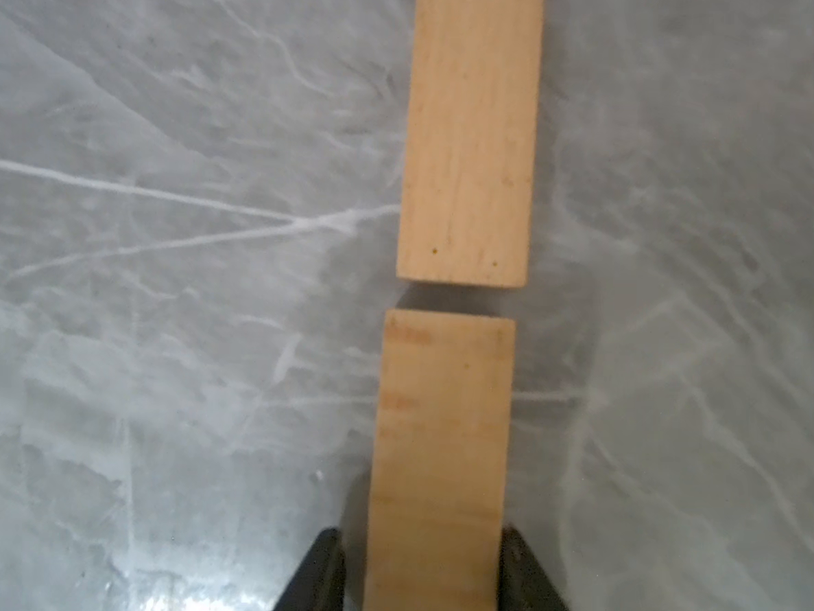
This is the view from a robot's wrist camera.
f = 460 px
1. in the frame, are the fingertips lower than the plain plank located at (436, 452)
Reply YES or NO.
YES
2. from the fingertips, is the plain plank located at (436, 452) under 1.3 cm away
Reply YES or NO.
NO
